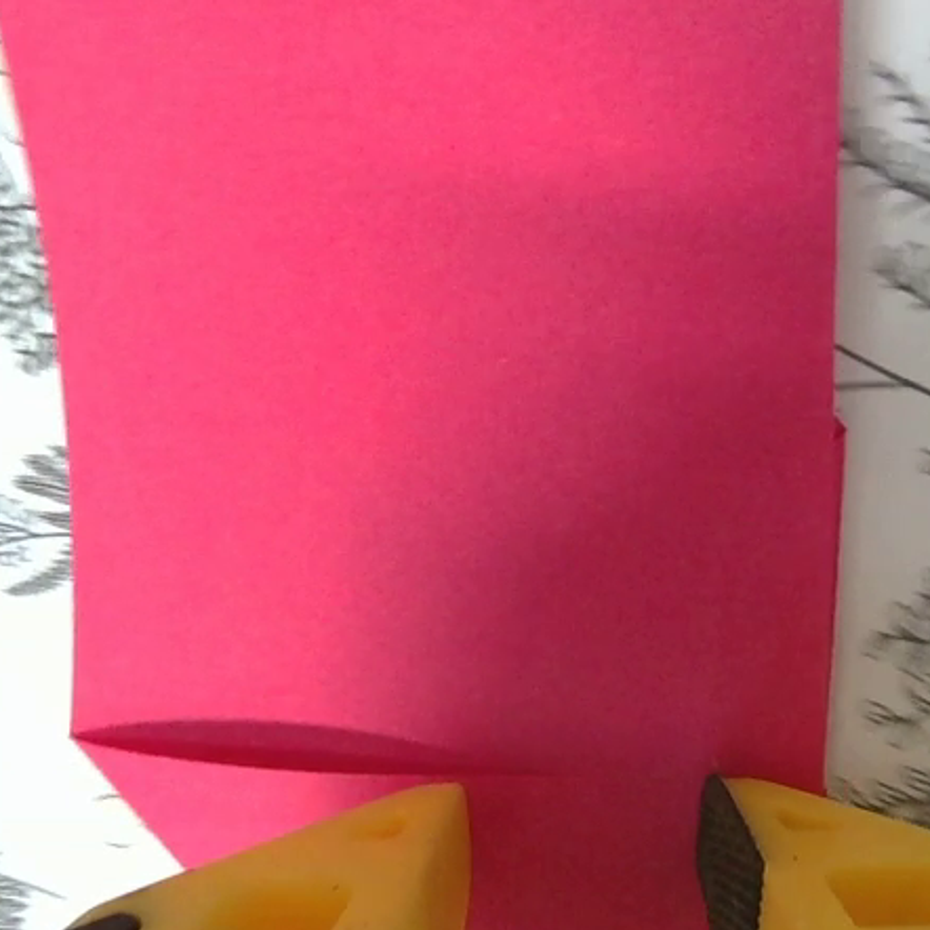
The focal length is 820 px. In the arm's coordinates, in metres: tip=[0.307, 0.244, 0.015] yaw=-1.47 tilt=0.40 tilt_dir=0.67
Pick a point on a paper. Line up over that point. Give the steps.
Paper: at (445, 293)
Spot straight below the gripper: (595, 807)
Gap right in the image ≈ -0.015 m
Gap up in the image ≈ 0.060 m
Image right, in the arm's axes = (cos(yaw), sin(yaw)) = (cos(-1.47), sin(-1.47)) = (0.101, -0.995)
Image up, in the arm's axes = (-sin(yaw), cos(yaw)) = (0.995, 0.101)
Move = gap right · image right + gap up · image up = -0.015 · (0.101, -0.995) + 0.060 · (0.995, 0.101) = (0.058, 0.021) m
Target = tip + move = (0.307, 0.244) + (0.058, 0.021) = (0.365, 0.265) m
Distance to move = √(0.058² + 0.021²) = 0.062 m
Lined up before the move (within 0.02 m)? 0.062 ≥ 0.02, so no
